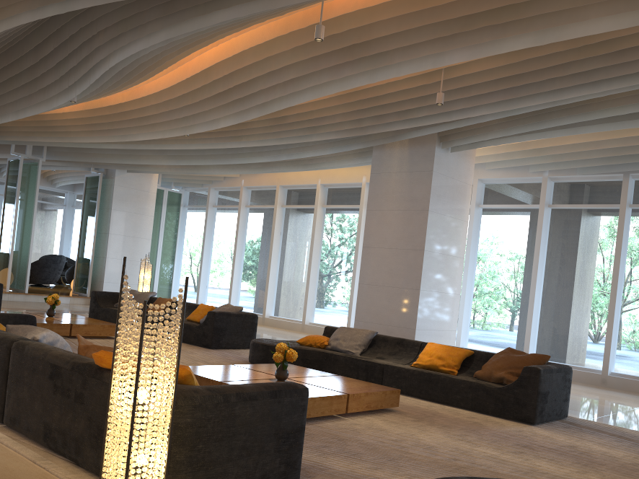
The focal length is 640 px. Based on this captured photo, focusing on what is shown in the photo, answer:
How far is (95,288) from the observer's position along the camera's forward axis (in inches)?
656

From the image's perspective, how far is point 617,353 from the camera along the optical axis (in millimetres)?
10341

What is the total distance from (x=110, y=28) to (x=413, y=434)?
5.57 m

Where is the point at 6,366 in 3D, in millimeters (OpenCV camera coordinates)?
(-2081, 842, 4244)

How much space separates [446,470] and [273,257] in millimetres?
11976

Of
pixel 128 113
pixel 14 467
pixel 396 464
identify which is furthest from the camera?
pixel 128 113

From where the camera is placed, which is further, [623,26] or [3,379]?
[623,26]

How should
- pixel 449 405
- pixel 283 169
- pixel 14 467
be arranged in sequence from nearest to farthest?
pixel 14 467
pixel 449 405
pixel 283 169

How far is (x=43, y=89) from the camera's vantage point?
410 inches

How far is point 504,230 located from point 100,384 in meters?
9.82

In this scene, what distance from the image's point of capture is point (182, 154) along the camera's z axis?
1430cm

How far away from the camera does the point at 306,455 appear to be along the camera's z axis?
4221 millimetres

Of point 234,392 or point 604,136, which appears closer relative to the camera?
point 234,392

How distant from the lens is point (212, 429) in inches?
122

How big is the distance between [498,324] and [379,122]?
4752 mm

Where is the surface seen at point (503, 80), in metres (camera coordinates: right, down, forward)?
(2.15, -1.85, 7.58)

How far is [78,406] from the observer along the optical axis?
354cm

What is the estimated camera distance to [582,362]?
10700mm

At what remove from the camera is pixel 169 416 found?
242 cm

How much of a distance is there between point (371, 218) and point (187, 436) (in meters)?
8.03

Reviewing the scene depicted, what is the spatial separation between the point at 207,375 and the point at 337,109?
5276 mm

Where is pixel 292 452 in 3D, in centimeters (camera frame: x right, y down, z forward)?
(-15, 120, 353)

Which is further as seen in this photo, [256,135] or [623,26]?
[256,135]
